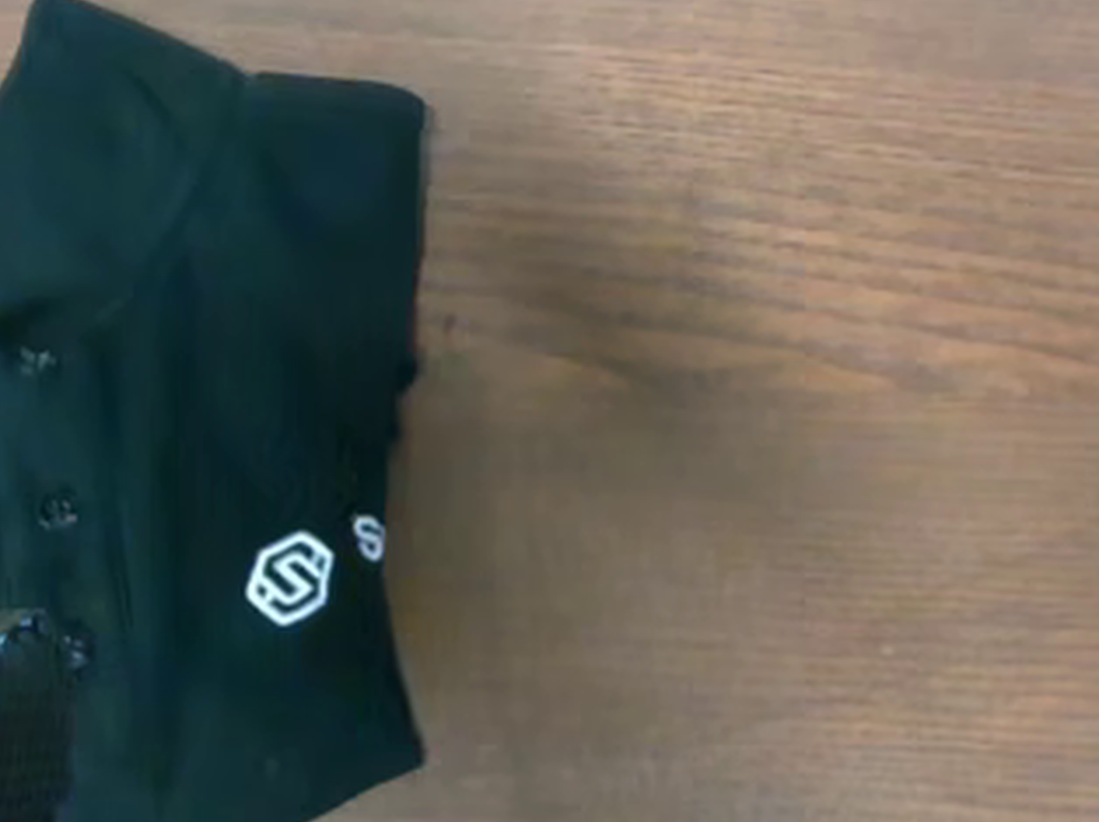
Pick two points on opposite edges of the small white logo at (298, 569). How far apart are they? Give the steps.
True span ≈ 2.2 cm
Edges: (261, 607), (323, 545)
Span in the image = √((323 − 261)² + (607 − 545)²) = 88 px
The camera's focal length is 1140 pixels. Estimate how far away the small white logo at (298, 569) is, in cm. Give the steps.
Distance from the camera = focal length × true span ÷ span in the image = 1140 × 2.2 ÷ 88 = 28.5 cm
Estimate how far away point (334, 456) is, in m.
0.31
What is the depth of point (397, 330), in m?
0.34
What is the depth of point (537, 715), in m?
0.32
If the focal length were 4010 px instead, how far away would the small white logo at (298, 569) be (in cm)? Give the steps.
Distance from the camera = focal length × true span ÷ span in the image = 4010 × 2.2 ÷ 88 = 100.2 cm
